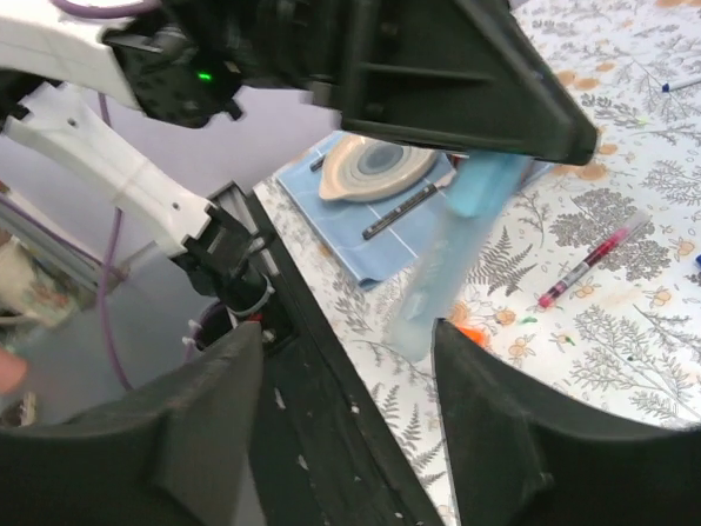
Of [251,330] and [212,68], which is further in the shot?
[212,68]

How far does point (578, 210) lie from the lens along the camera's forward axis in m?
0.500

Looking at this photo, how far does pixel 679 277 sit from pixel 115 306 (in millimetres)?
782

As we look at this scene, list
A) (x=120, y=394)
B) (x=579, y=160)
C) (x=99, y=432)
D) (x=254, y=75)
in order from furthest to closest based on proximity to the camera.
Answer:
(x=120, y=394)
(x=254, y=75)
(x=579, y=160)
(x=99, y=432)

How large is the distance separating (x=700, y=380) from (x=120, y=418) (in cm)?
42.0

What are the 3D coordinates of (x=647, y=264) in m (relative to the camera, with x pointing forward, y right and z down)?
(0.428, 0.279, 0.001)

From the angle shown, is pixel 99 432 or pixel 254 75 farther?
pixel 254 75

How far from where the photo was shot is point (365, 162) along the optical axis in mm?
705

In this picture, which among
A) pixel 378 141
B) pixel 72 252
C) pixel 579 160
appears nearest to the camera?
pixel 579 160

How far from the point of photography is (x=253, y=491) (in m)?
0.450

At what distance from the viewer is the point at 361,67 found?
178 millimetres

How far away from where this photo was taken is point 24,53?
336 millimetres

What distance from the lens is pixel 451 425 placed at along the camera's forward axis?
11.9 centimetres

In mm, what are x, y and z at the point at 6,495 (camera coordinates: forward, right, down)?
(43, -33, 22)

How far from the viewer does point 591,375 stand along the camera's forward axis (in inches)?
15.21

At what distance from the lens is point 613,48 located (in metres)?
0.651

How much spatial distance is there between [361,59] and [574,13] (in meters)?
0.752

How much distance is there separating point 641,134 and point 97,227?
2.696 ft

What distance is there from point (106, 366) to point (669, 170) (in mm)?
771

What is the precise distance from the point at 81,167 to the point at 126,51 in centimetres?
22.0

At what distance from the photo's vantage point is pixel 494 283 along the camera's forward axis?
0.486 meters

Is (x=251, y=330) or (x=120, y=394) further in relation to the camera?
(x=120, y=394)

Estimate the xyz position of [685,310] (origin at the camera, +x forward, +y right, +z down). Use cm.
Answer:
(38.8, 28.5, 4.0)
